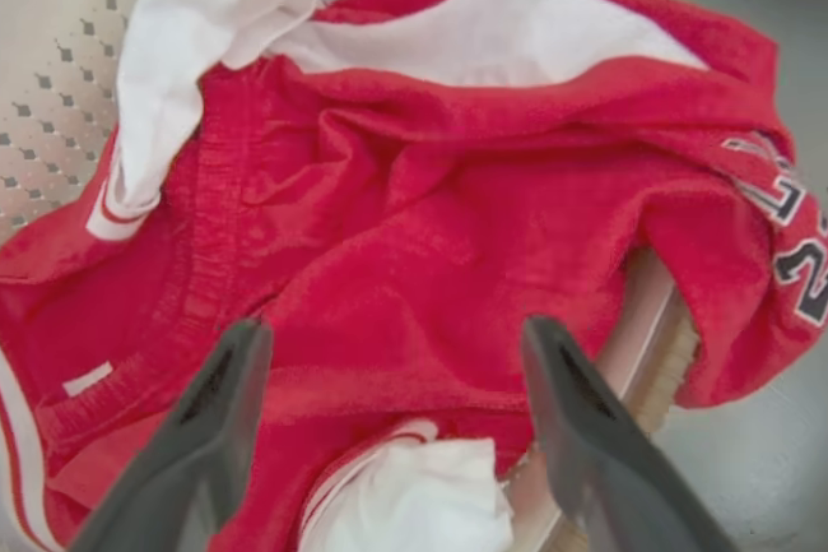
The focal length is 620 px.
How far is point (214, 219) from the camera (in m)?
0.220
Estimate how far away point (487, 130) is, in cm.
18.1
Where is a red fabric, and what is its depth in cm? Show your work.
Pixel: (398, 212)
Edge pixels: (46, 471), (774, 69)
Span in pixels = √((774 − 46)² + (471 − 69)²) = 832 px
Actual span ≈ 28.0 cm
Depth = focal length × actual span ÷ span in pixels = 620 × 28.0 ÷ 832 = 20.9 cm
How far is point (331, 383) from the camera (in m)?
0.193
